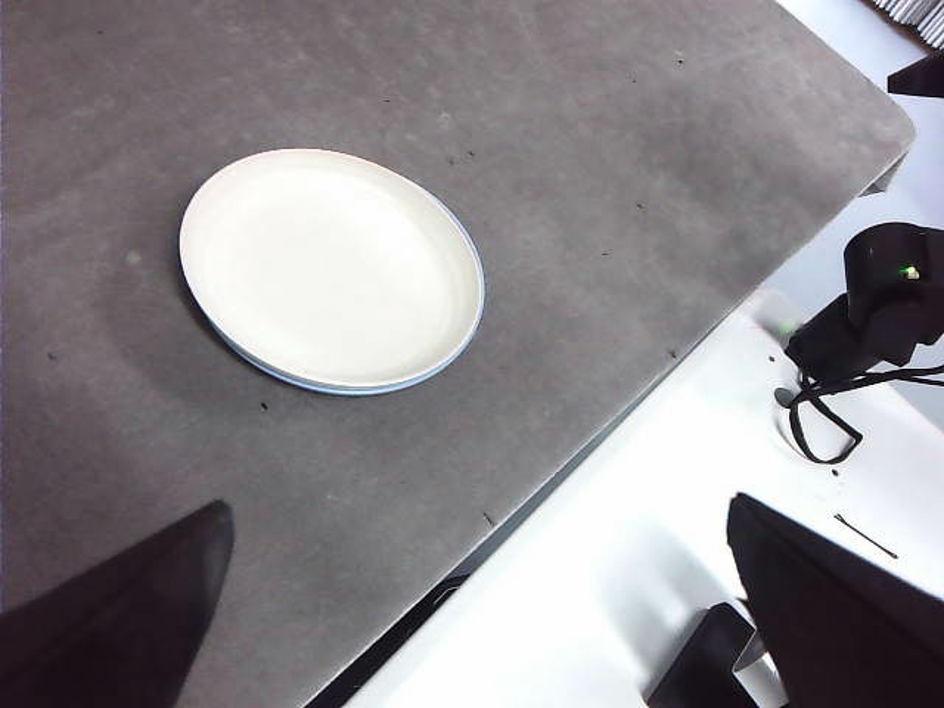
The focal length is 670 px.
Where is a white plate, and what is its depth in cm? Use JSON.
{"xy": [356, 387], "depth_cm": 43.4}
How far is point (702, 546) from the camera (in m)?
0.470
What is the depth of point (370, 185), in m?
0.526
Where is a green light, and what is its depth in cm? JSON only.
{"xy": [910, 273], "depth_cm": 46.8}
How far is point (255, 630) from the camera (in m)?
0.358
